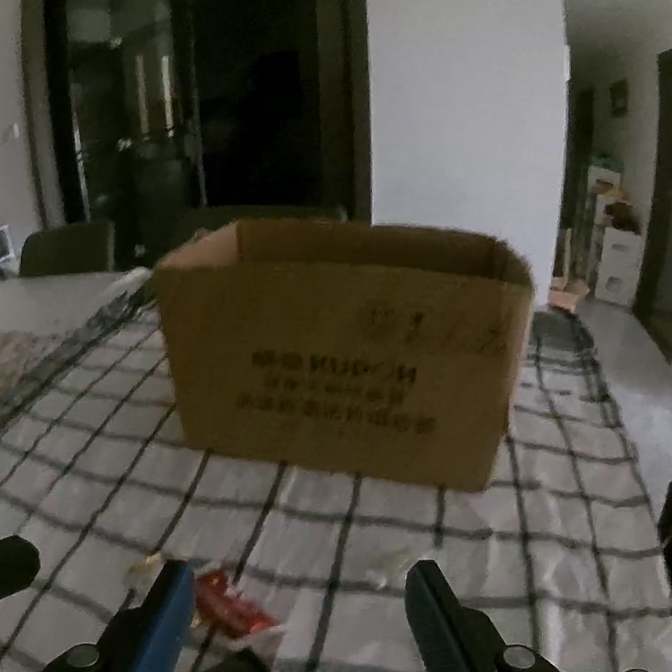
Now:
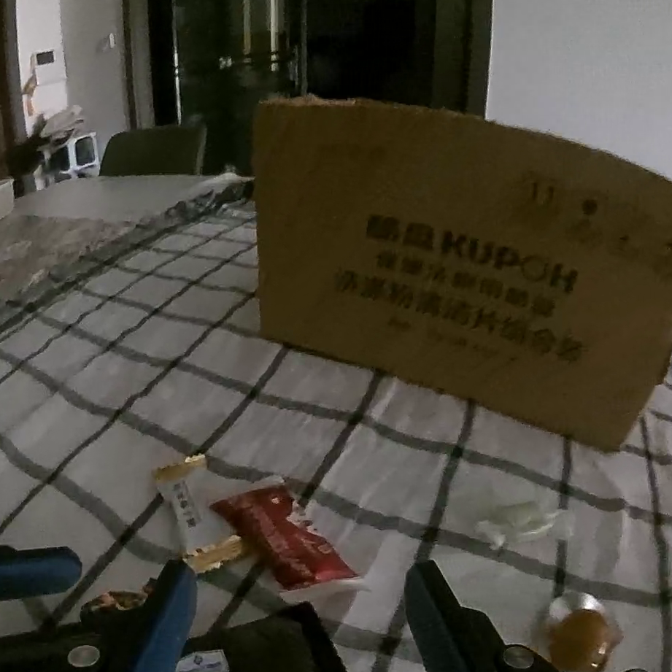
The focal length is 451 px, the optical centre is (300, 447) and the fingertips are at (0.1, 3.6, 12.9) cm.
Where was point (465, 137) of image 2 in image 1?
[315, 281]
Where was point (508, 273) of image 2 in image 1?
[364, 378]
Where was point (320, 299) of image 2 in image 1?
[226, 415]
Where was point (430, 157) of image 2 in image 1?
[290, 301]
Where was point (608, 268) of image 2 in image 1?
[441, 360]
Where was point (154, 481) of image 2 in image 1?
[126, 579]
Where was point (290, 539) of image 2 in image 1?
[230, 606]
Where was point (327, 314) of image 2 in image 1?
[234, 425]
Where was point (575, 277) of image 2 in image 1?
[415, 372]
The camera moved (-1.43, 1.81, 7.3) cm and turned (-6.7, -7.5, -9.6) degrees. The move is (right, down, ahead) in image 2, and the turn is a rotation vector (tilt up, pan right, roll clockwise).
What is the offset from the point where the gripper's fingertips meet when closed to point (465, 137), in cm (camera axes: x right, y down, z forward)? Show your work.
Match in image 1: (315, 281)
Lens distortion: too large to triangulate
Depth by eye ≈ 14.6 cm
Right of the camera ≈ 6.9 cm
Down from the camera ≈ -12.9 cm
Offset = (right, down, depth) − fingertips = (6.9, -12.9, 14.6) − (0.1, 3.6, 12.9) = (6.8, -16.5, 1.7) cm
Between the fingers? no
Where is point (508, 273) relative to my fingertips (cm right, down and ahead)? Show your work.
Match in image 1: (364, 378)
Lens distortion: too large to triangulate
Depth by eye ≈ 17.9 cm
Right of the camera ≈ 9.5 cm
Down from the camera ≈ -7.9 cm
Offset = (right, down, depth) − fingertips = (9.5, -7.9, 17.9) − (0.1, 3.6, 12.9) = (9.4, -11.5, 5.0) cm
Between the fingers? no
